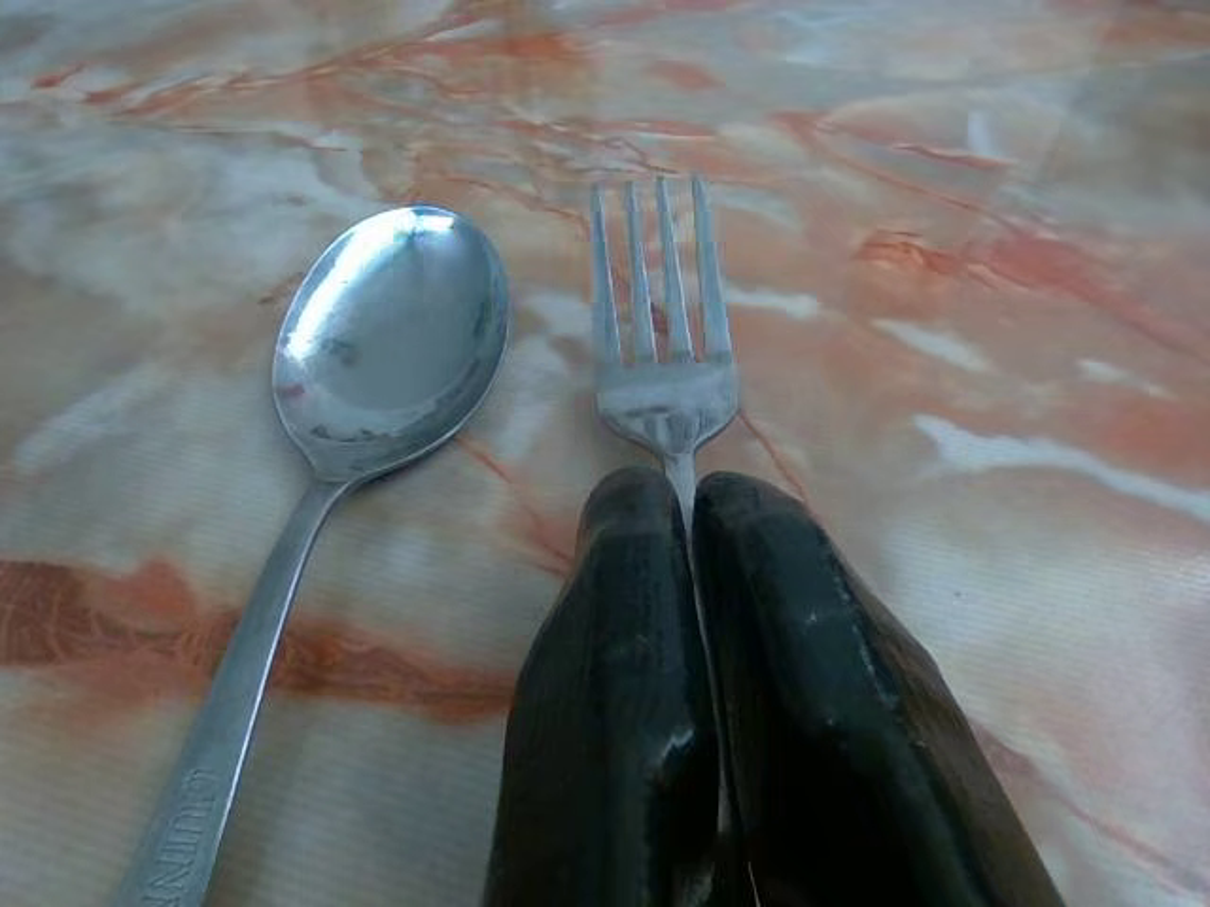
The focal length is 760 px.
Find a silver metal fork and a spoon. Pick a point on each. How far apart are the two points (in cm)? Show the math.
Silver metal fork: pixel (670, 405), depth ~ 13.4 cm
Spoon: pixel (392, 335), depth ~ 12.9 cm
Offset across the image ~ 4.9 cm
Depth offset = 13.4 - 12.9 = 0.5 cm
Total distance = sqrt(offset across the image**2 + depth offset**2) = sqrt(4.9**2 + 0.5**2) = 4.9 cm
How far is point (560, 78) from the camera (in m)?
0.238
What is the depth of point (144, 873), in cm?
8.5
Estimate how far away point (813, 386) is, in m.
0.140
